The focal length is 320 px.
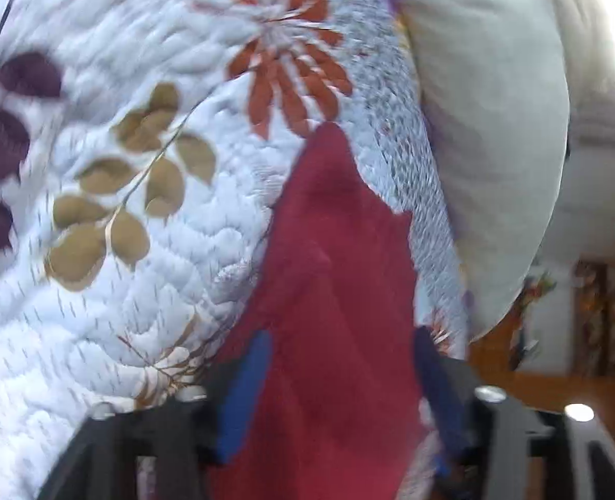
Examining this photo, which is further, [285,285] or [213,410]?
[285,285]

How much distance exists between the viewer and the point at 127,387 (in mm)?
105

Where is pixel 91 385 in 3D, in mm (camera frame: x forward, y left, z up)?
(91, 83, -49)

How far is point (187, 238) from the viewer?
13.8 cm

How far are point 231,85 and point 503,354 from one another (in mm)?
2145

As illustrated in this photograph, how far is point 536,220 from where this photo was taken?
1.793 ft

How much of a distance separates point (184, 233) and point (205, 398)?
0.255ft

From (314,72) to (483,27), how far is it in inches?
10.70

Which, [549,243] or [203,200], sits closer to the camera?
[203,200]

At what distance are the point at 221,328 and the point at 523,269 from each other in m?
0.835

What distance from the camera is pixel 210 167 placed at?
0.148 m

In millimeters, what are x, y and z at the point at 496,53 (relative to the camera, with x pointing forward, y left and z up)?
(309, -242, 266)

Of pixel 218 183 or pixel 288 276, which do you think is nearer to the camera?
pixel 218 183

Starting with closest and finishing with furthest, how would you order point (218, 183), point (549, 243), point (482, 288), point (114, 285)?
point (114, 285)
point (218, 183)
point (482, 288)
point (549, 243)

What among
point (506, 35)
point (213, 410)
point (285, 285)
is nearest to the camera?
point (213, 410)

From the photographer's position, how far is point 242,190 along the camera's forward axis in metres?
0.170

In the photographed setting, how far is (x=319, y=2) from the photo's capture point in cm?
19.9

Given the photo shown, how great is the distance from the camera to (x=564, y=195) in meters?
1.713

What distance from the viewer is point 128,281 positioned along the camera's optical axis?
11.1 centimetres

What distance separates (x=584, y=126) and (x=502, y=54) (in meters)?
1.615

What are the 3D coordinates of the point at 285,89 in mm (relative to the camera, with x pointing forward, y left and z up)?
(188, 16, 103)

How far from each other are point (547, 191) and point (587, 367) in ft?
7.329

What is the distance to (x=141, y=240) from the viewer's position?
0.116m
